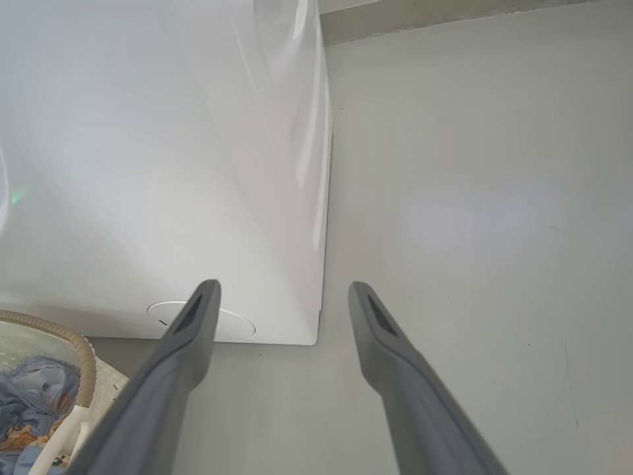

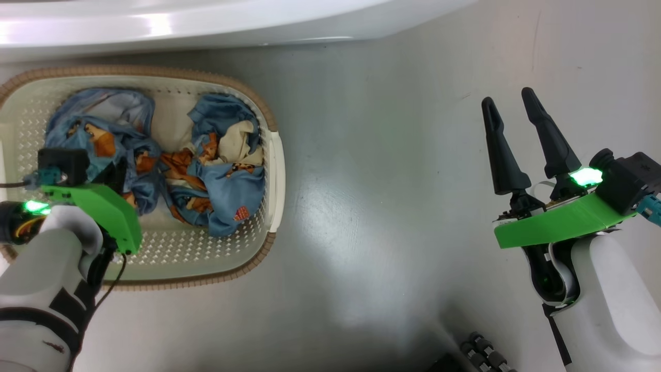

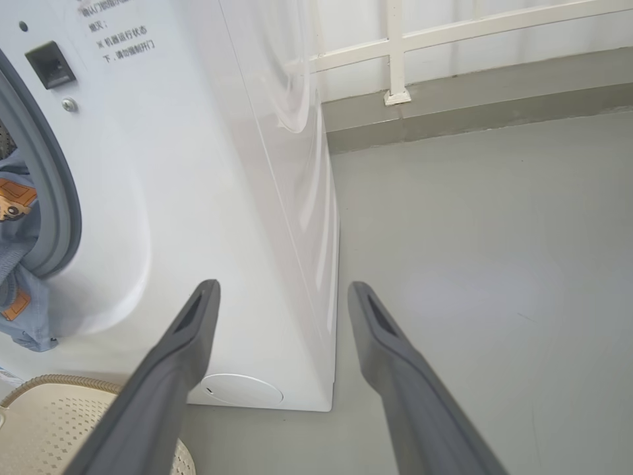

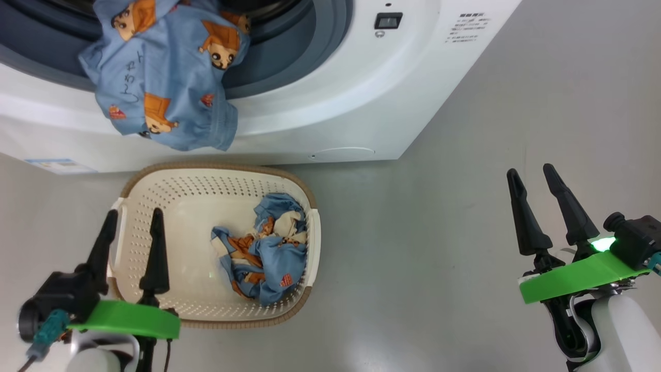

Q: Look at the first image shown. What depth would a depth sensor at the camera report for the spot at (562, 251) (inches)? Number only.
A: 15.0
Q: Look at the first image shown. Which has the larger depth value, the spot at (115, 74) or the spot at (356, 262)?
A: spot at (356, 262)
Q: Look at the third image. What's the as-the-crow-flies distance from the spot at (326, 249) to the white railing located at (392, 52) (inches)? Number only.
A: 27.9
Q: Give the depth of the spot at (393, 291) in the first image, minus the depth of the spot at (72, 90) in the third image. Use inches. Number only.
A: 8.3
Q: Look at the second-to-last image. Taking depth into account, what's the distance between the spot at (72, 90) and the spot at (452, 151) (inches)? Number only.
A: 34.2
